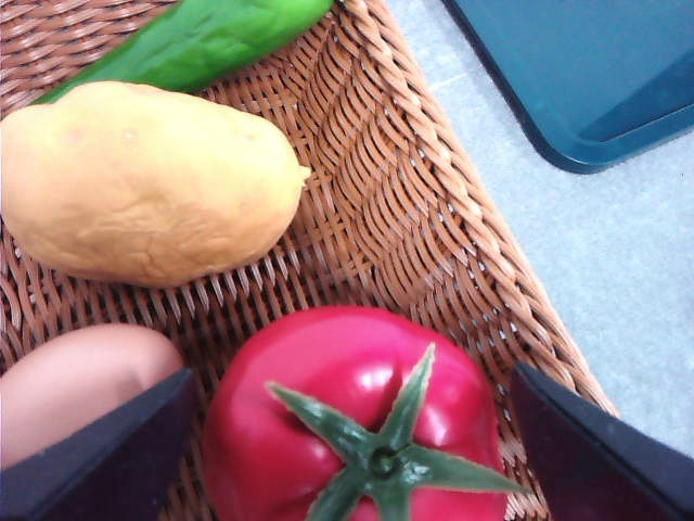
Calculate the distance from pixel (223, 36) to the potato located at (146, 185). 6.8 cm or so.
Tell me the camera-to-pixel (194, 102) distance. 15.5 cm.
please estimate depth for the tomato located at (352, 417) Roughly 11.4 cm.
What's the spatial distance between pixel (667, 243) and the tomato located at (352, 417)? My estimate is 18.5 cm.
